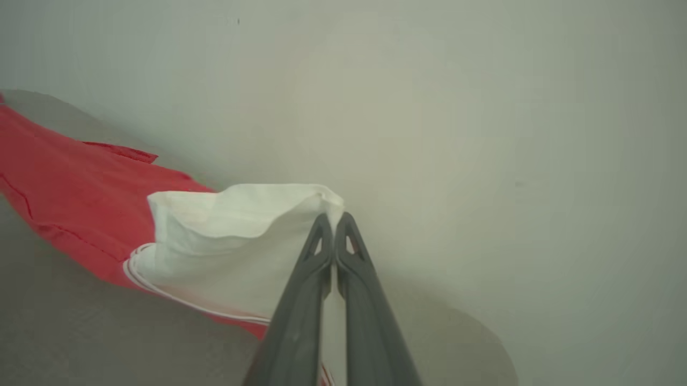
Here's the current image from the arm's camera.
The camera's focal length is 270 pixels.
The surface at (273, 32) is at a depth of 47.8 cm.
Measured in 3D, the distance from the surface at (257, 147) to the surface at (273, 32) is 22.8 cm.
Seen from the camera, the surface at (583, 267) lies at a depth of 48.2 cm.
Comparing the surface at (521, 187) and the surface at (120, 326), the more distant object is the surface at (521, 187).
The surface at (441, 345) and the surface at (583, 267) are 33.8 cm apart.
